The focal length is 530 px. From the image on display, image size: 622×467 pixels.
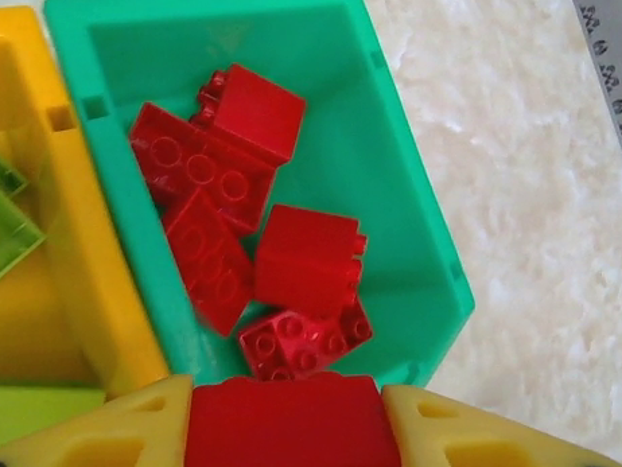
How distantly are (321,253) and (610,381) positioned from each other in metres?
0.28

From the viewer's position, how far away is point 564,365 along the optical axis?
0.36 m

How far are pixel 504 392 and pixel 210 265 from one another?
0.21m

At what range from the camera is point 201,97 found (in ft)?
0.75

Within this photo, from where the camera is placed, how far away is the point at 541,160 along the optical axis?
380mm

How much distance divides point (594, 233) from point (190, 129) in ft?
1.05

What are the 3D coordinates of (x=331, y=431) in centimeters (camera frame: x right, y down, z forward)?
(0.3, 3.0, 8.0)

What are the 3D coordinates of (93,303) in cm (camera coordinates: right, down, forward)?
(-6.4, 2.0, 15.3)

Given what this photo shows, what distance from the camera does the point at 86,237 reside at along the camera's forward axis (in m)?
0.14

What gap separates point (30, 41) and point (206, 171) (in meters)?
0.09

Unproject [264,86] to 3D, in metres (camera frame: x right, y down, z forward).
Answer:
(-0.020, -0.064, 0.230)

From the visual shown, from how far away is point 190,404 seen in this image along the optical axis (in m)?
0.08

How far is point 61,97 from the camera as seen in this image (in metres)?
0.14

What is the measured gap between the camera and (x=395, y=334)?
0.24 metres

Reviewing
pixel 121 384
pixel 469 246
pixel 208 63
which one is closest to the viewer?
pixel 121 384

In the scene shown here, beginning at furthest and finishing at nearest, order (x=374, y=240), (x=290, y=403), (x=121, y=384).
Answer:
(x=374, y=240)
(x=121, y=384)
(x=290, y=403)

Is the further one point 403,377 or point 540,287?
point 540,287

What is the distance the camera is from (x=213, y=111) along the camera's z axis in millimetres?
219

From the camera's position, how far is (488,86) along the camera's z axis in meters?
0.36

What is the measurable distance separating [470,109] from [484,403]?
0.18 metres

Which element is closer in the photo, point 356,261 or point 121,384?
point 121,384

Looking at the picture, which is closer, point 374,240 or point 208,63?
point 208,63

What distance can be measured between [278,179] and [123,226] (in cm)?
12.3
